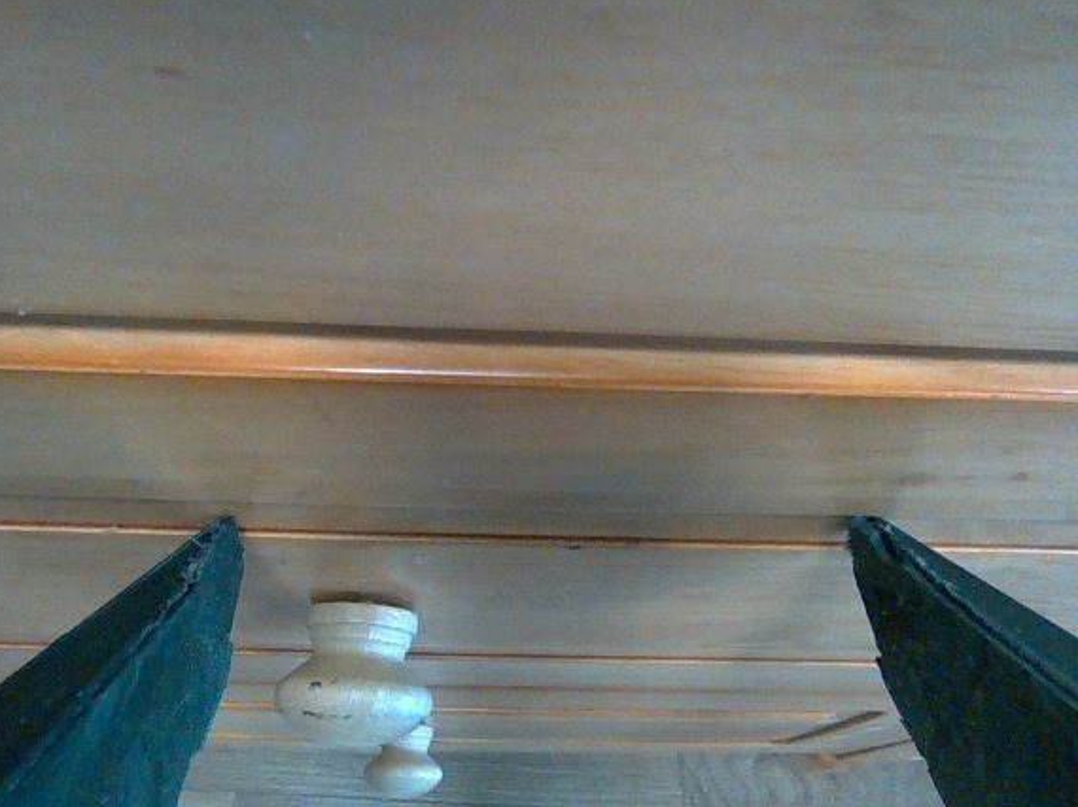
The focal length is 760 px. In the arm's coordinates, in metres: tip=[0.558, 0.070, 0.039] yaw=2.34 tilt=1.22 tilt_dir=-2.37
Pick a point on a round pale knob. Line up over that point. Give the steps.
Round pale knob: pixel (403, 770)
Spot straight below the gripper: (533, 531)
Error right in the image ≈ -0.029 m
Error up in the image ≈ 0.006 m, after correcting for the viewing angle (in raw pixels, the point is below the landing spot)
Image right, in the arm's axes = (cos(yaw), sin(yaw)) = (cos(2.34), sin(2.34)) = (-0.696, 0.718)
Image up, in the arm's axes = (-sin(yaw), cos(yaw)) = (-0.718, -0.696)
Move = error right · image right + error up · image up = -0.029 · (-0.696, 0.718) + 0.006 · (-0.718, -0.696) = (0.016, -0.025) m
New position = tip + move = (0.558, 0.070) + (0.016, -0.025) = (0.574, 0.045) m
Distance to move = √(0.016² + (-0.025)²) = 0.030 m
Lined up before moving (within 0.02 m)? 0.030 ≥ 0.02, so no
